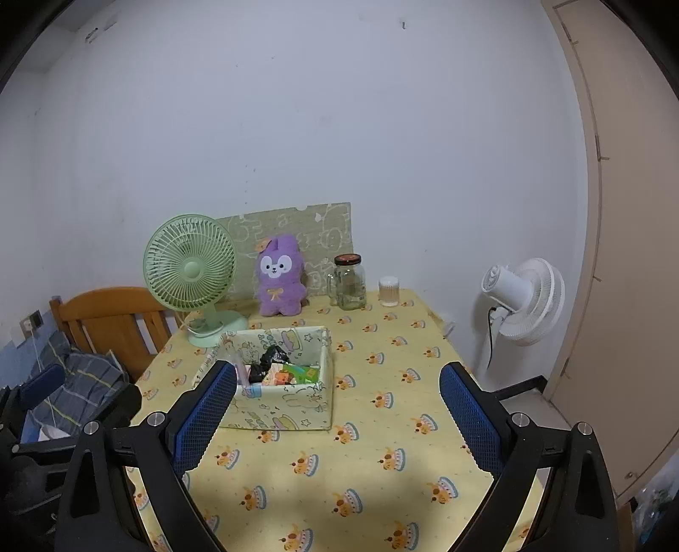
Relative to the camera, pixel (139, 262) sits at a depth of 725 millimetres.
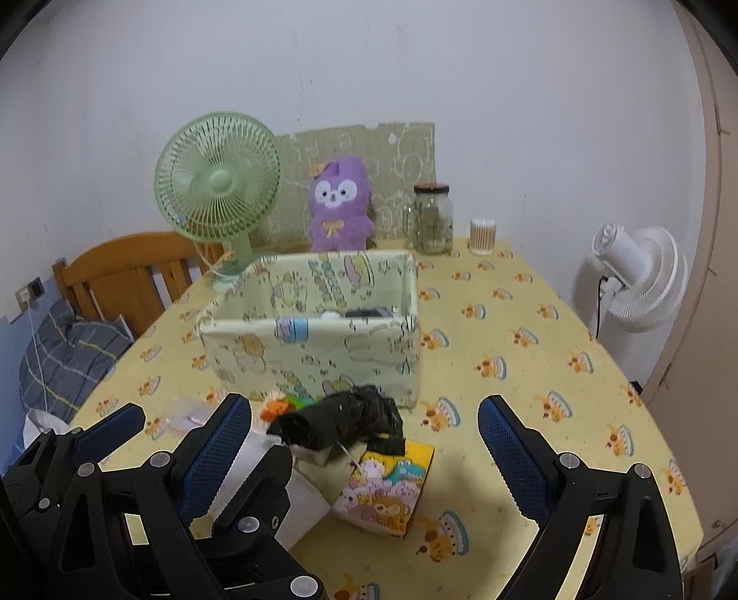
Relative to the camera, pixel (357, 415) sits at a depth of 190 millimetres.
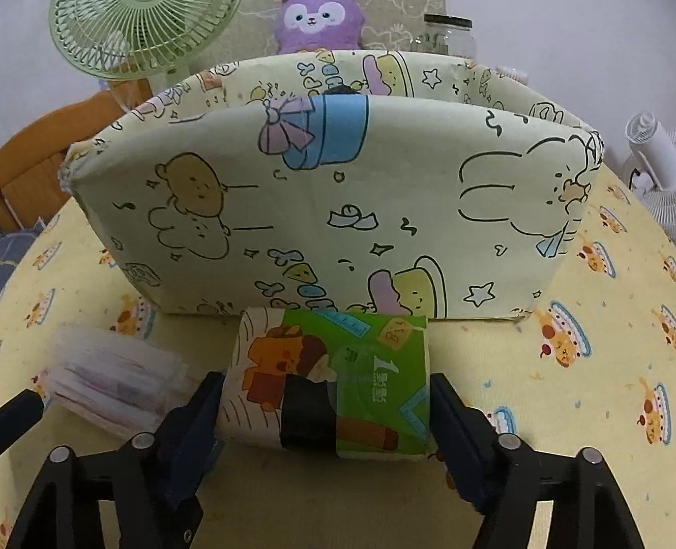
Relative to the camera, pixel (258, 361) sits at a depth of 103 millimetres.
